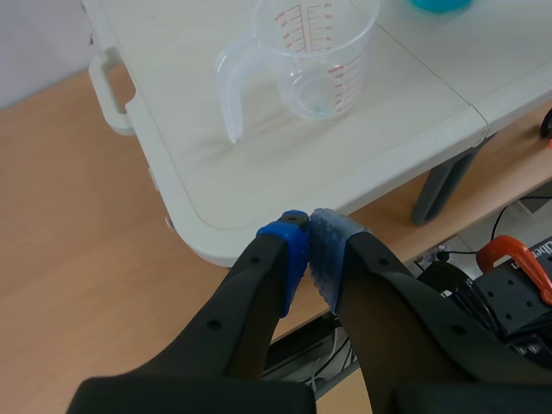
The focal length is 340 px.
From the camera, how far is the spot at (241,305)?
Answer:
3.0 in
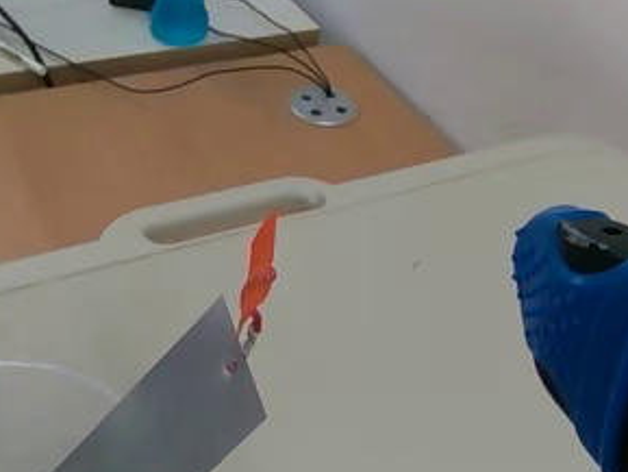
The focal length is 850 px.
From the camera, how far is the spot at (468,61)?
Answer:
34.4 in
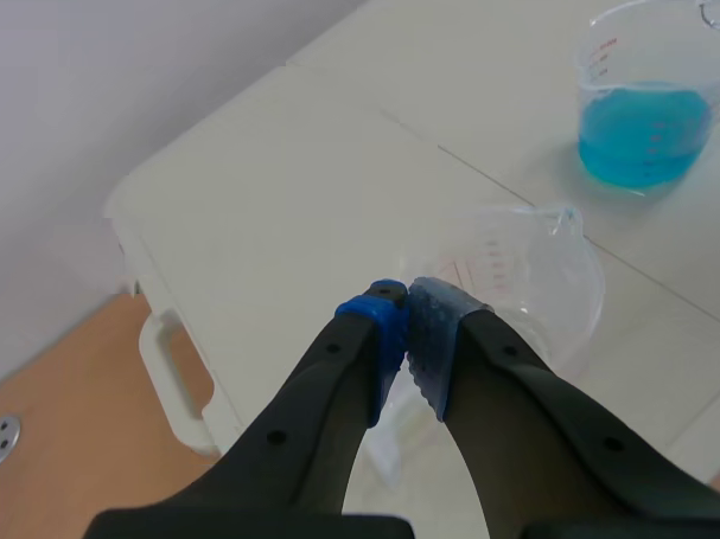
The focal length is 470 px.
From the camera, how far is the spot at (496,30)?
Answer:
18.1 in
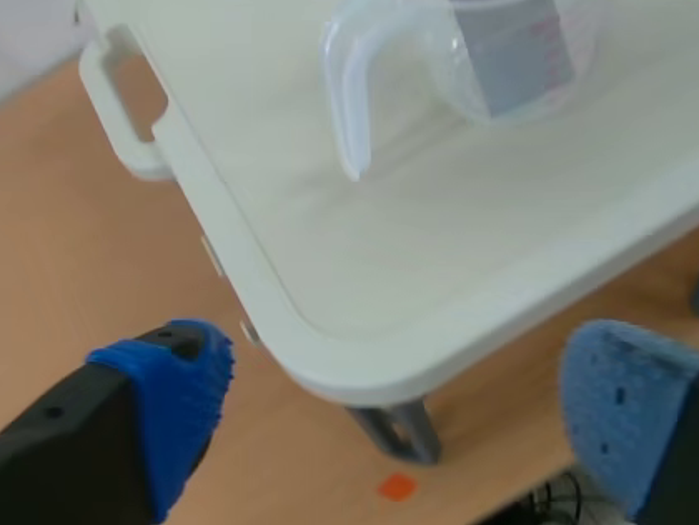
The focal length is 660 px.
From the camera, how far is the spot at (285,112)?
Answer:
14.5 in
